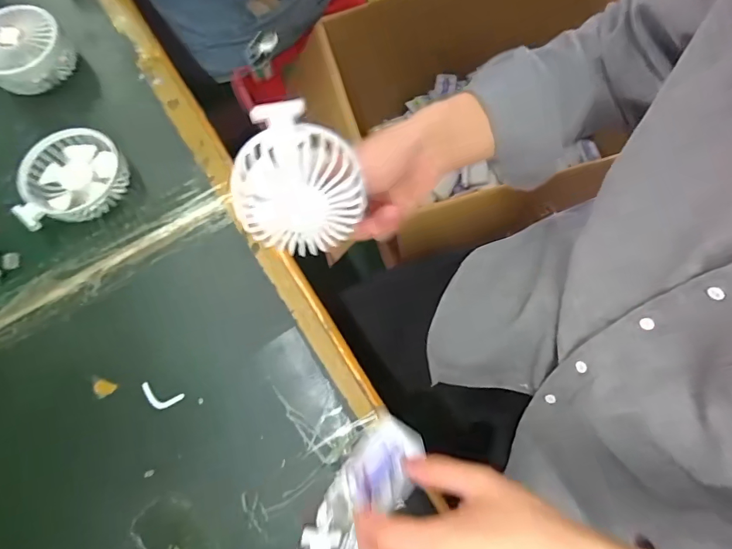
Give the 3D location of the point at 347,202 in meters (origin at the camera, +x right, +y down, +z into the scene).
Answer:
(-0.011, -0.048, 0.287)

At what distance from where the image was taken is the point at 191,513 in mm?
369

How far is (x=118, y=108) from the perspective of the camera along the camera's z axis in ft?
1.619

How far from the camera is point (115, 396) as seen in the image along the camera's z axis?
396 mm

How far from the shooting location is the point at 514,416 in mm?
490

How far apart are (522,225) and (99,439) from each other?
0.555 m

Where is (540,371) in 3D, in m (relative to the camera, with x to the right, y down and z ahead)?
(0.188, 0.104, 0.454)

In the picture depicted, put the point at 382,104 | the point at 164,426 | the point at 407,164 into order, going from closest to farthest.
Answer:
1. the point at 407,164
2. the point at 164,426
3. the point at 382,104

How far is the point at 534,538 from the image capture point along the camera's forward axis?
253 millimetres

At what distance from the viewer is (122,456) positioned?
1.248ft

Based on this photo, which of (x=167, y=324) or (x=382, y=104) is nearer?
(x=167, y=324)

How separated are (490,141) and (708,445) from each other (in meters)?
0.302

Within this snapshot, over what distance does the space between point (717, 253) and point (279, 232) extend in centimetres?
29.8

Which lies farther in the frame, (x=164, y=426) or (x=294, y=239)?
(x=164, y=426)

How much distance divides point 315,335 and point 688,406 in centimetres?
32.1

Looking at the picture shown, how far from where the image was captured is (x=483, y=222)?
2.055 ft

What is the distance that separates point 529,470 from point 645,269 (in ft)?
0.855

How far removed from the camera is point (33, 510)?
14.66 inches

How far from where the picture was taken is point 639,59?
1.114ft

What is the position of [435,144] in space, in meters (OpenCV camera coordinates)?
(0.055, -0.102, 0.335)

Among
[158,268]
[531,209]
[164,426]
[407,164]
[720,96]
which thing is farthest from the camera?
[531,209]

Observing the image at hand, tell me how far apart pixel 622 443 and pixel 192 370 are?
40.1cm

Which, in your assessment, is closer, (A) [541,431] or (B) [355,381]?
(B) [355,381]
